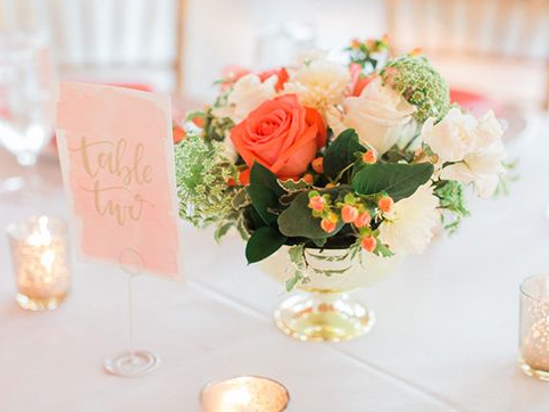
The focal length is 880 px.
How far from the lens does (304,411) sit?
0.84 m

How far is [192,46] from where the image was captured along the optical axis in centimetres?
389

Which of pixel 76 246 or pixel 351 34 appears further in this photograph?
pixel 351 34

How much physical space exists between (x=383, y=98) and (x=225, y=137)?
0.20 m

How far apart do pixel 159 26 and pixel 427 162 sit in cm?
312

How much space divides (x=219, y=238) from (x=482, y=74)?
8.45 ft

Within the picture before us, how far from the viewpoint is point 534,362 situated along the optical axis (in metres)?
0.89

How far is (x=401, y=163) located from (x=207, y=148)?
20 centimetres

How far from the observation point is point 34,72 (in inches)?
53.9

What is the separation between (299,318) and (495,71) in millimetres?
2530

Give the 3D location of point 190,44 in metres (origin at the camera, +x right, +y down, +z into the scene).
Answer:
(-0.37, -0.71, 3.90)

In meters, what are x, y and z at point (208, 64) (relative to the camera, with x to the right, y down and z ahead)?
(-0.29, -0.62, 3.84)

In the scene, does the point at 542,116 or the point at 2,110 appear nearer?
the point at 2,110

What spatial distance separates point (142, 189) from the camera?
0.83 metres

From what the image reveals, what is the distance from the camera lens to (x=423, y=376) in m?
0.89

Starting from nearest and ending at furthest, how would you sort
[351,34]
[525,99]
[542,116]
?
[542,116], [525,99], [351,34]

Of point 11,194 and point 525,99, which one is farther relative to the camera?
point 525,99

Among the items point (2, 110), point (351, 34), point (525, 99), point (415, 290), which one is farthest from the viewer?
point (351, 34)

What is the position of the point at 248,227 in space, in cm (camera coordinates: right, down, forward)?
(-3, 2, 89)

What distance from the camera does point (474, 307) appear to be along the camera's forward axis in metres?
1.03

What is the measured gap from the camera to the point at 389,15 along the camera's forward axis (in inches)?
85.1

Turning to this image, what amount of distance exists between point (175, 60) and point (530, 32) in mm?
904

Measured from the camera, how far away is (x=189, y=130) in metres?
0.93
